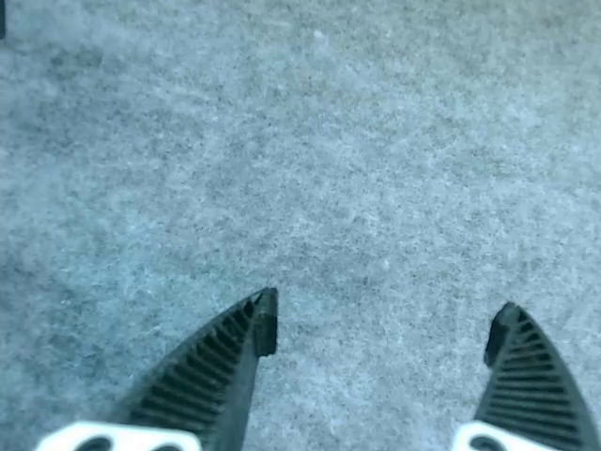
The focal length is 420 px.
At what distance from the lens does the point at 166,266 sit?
15.4 cm

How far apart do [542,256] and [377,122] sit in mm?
90

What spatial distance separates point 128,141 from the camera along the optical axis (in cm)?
16.9

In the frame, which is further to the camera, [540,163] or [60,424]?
[540,163]

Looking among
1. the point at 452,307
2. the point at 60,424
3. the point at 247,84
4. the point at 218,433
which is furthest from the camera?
the point at 247,84

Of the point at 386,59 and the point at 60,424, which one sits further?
the point at 386,59

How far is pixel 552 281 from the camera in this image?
17.5cm

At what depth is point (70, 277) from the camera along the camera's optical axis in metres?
0.148

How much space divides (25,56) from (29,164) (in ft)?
0.167

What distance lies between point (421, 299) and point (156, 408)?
4.33 inches

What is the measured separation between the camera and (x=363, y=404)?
148mm

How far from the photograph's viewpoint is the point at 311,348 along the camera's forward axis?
0.152 meters

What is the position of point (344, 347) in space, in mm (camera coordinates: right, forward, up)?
(12, 154, -44)

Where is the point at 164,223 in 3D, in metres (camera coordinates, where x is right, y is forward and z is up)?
(-0.055, 0.159, 0.001)

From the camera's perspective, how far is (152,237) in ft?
0.514

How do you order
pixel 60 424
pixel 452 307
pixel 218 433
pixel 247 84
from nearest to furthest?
pixel 218 433 < pixel 60 424 < pixel 452 307 < pixel 247 84

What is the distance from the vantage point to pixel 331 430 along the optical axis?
0.144m

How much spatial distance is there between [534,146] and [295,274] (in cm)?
13.0

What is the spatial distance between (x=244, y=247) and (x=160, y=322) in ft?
0.129

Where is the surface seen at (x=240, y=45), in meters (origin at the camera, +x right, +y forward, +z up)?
(-0.032, 0.192, 0.082)

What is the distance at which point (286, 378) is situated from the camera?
0.484 feet

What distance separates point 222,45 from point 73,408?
15.4cm

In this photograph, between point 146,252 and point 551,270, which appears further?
point 551,270
